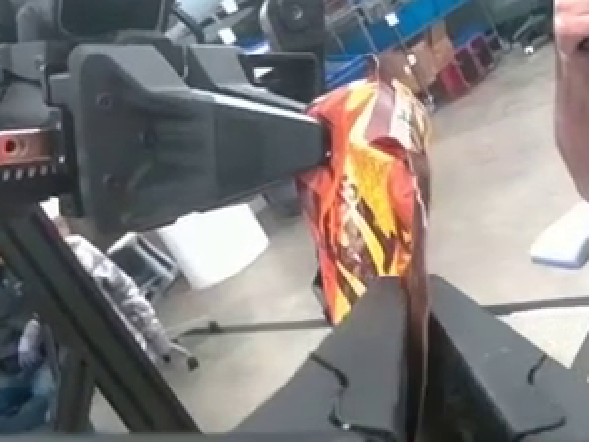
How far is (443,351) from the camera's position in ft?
0.26

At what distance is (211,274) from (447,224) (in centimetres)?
182.1

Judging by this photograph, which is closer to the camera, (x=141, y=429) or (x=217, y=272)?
(x=141, y=429)

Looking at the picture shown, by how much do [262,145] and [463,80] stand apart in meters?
5.78

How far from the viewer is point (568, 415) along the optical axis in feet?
0.20

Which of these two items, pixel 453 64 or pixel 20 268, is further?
pixel 453 64

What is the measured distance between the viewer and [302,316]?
10.933 ft

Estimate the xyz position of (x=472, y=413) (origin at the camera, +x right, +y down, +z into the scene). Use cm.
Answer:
(2.0, 2.1, 6.9)

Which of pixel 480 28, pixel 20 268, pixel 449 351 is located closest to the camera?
pixel 449 351

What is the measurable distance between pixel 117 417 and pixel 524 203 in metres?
2.93

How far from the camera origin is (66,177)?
0.21 meters

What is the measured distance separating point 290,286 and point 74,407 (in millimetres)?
3339

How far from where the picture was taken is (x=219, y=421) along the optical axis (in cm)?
284.6

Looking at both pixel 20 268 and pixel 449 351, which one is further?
pixel 20 268

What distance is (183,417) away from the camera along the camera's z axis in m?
0.55

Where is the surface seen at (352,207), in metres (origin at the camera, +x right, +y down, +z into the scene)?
(0.012, -0.003, 0.130)

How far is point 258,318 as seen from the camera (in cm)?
363.7

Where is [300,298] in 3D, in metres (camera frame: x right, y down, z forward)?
(0.045, 0.423, 3.580)

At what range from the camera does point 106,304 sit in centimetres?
52.2

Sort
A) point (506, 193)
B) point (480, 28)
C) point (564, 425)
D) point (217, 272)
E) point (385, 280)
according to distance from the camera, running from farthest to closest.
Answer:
point (480, 28), point (217, 272), point (506, 193), point (385, 280), point (564, 425)

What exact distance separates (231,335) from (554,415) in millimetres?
3710

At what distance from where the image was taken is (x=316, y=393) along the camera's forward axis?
66 mm

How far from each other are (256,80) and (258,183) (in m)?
0.10
